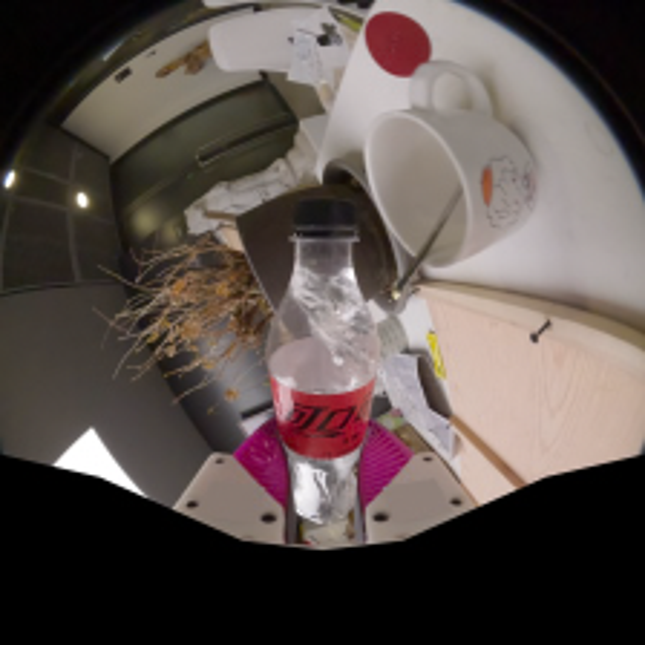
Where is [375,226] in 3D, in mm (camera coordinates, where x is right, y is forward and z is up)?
(67, 306, 123)

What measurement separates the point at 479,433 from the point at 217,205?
6.980ft

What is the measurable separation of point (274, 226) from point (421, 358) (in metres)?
0.360

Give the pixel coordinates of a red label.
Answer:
(321, 421)

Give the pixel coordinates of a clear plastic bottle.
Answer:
(326,375)

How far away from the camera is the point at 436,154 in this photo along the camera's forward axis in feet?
0.416

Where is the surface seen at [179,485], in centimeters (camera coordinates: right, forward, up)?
(-130.9, 161.2, -149.1)

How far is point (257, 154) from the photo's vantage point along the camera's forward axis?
2359 millimetres

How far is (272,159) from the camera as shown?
2396 millimetres

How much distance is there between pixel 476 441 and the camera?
317 mm

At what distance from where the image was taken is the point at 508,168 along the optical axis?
0.245 ft

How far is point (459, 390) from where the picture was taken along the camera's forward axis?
0.344 metres

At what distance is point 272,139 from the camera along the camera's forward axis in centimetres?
234.1

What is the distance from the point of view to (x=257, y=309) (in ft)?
1.247

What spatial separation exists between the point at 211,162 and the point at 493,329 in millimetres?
3179

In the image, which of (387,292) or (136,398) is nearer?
(387,292)

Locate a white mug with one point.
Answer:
(456,174)

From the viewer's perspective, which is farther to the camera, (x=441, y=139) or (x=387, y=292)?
(x=387, y=292)

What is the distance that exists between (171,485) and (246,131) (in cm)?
384.2

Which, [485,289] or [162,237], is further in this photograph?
[162,237]
